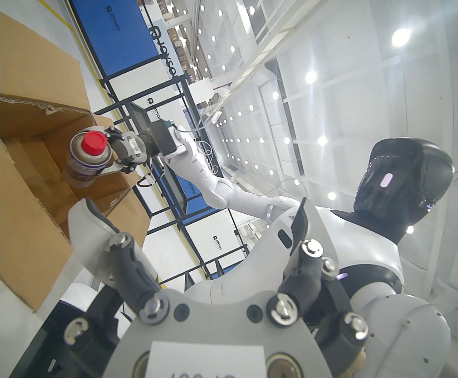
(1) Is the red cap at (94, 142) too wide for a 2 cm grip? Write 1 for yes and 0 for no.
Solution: 1
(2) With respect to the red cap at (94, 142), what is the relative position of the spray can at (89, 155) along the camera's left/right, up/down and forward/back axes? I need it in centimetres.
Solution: left by 1.2 cm / down by 2.1 cm / forward by 0.5 cm
